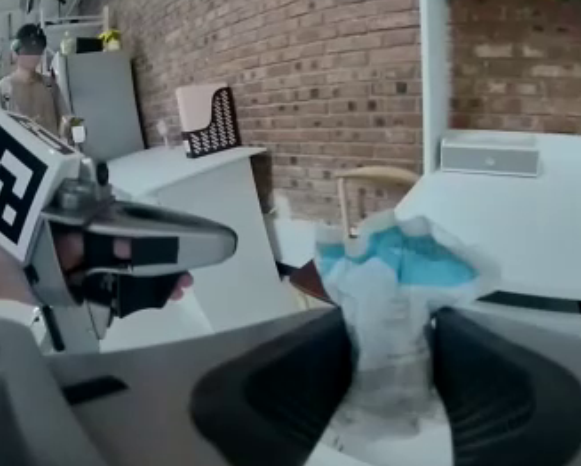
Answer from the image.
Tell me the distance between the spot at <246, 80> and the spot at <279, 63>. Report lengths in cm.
23.6cm
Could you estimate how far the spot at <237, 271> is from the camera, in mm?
1350mm
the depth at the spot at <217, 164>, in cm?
116.0cm
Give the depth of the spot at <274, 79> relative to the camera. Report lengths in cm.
111.0cm
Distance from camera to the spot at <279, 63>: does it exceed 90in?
No
